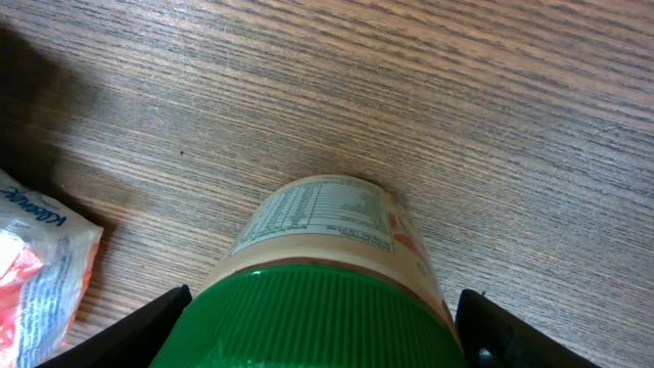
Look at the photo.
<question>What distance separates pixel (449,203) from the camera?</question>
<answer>Depth: 12.1 cm.</answer>
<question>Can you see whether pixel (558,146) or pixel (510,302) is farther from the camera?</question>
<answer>I'd go with pixel (510,302).</answer>
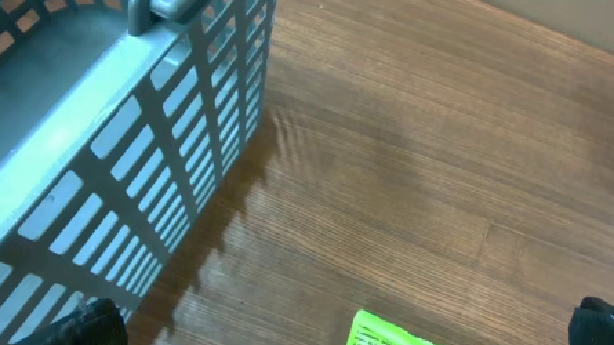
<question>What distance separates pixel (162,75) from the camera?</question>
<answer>Depth: 19.1 cm.</answer>
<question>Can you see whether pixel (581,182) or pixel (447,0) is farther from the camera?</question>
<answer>I'd go with pixel (447,0).</answer>
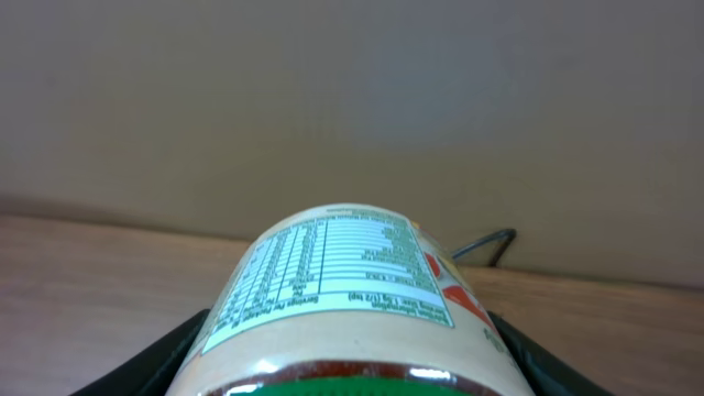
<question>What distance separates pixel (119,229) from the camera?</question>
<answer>Depth: 44.6 cm.</answer>
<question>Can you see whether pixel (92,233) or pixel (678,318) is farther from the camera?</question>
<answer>I'd go with pixel (92,233).</answer>
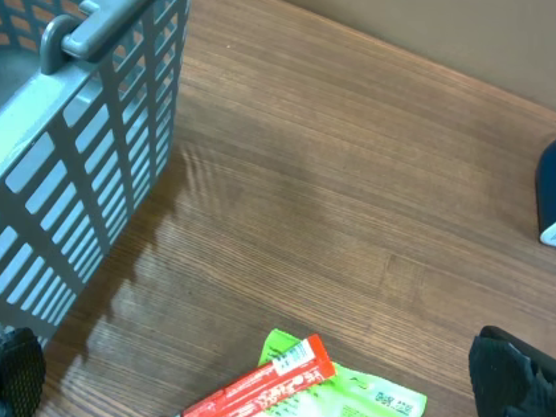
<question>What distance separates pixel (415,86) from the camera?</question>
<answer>Depth: 54.1 cm.</answer>
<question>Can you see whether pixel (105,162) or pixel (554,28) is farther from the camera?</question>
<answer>I'd go with pixel (554,28).</answer>
